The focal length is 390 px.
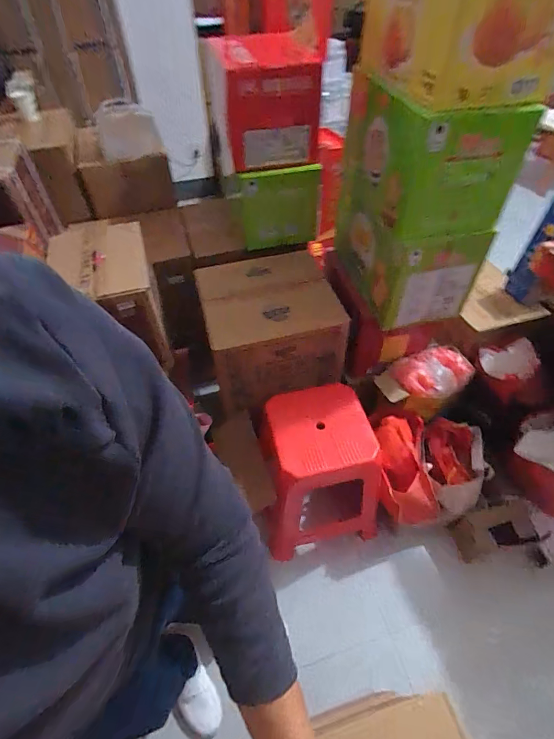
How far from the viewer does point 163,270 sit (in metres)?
1.247

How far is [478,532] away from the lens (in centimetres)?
121.4

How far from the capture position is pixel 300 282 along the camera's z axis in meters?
1.173

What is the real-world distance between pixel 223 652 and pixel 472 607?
56.88 inches

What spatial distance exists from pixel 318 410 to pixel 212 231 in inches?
27.49

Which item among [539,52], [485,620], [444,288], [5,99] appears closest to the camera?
[539,52]

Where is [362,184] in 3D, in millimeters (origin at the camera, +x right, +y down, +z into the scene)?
(220, -478, 995)

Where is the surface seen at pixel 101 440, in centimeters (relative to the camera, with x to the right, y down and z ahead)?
(-7.3, 3.0, 16.2)

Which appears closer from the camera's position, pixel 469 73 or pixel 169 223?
pixel 469 73

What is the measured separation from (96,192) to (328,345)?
1.081 m

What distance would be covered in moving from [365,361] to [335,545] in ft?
2.477

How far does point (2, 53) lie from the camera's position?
1805 millimetres

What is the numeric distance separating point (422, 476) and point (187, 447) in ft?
3.184

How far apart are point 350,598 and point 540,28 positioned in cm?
140.6

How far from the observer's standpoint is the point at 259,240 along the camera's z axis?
132.8cm

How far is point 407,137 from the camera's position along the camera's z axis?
2.583 ft

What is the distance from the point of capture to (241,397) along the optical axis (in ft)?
3.825

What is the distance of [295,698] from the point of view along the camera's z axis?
319 millimetres

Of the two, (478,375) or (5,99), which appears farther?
(5,99)

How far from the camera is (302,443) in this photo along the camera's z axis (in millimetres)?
1031

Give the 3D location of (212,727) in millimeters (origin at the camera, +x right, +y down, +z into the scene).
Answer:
(-164, 915, 985)

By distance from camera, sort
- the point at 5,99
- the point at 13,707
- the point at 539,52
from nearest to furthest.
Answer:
the point at 13,707, the point at 539,52, the point at 5,99

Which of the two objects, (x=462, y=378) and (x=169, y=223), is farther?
(x=169, y=223)
